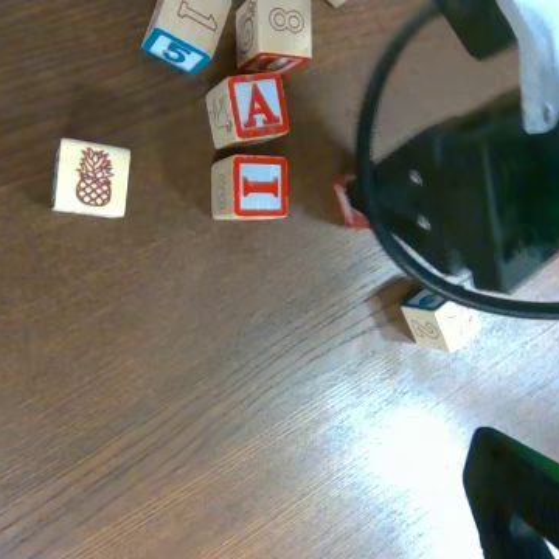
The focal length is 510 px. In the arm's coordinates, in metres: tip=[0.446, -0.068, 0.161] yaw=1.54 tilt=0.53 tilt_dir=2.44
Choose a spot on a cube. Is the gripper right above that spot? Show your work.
Cube: at (90, 163)
Going straight down, the gripper lands at: (103, 330)
Gap right in the picture ≈ -0.009 m
Gap up in the picture ≈ 0.079 m
Picture right, in the arm's axes = (cos(yaw), sin(yaw)) = (cos(1.54), sin(1.54)) = (0.031, 1.000)
Picture up, in the arm's axes = (-sin(yaw), cos(yaw)) = (-1.000, 0.031)
Move = gap right × picture right + gap up × picture up = -0.009 × (0.031, 1.000) + 0.079 × (-1.000, 0.031) = (-0.079, -0.007) m
Target = tip + move = (0.446, -0.068) + (-0.079, -0.007) = (0.367, -0.075) m
Length of the move = √((-0.079)² + (-0.007)²) = 0.079 m
Lined up (within 0.02 m)? 0.079 ≥ 0.02, so no
